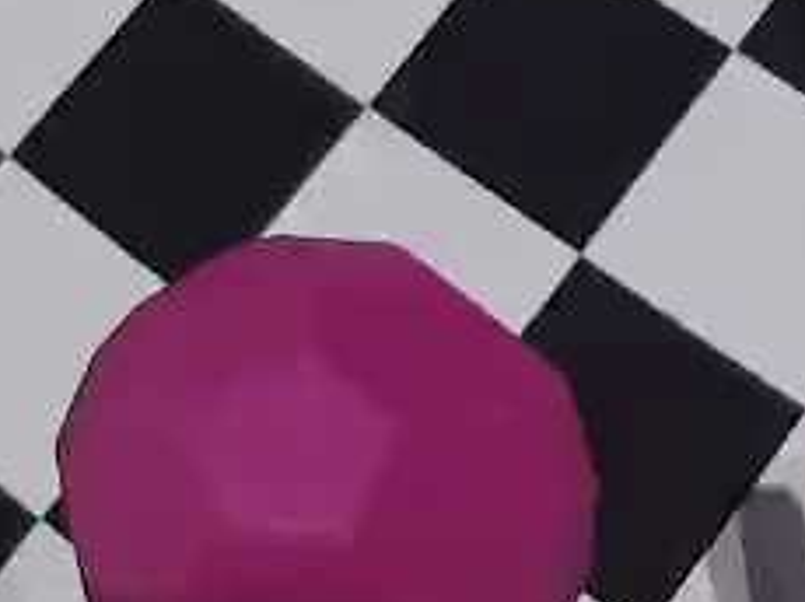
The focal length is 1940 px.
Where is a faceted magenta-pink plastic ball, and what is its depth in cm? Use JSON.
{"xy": [330, 495], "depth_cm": 10.2}
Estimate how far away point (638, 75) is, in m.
0.145
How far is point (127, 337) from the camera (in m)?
0.110
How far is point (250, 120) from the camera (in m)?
0.142
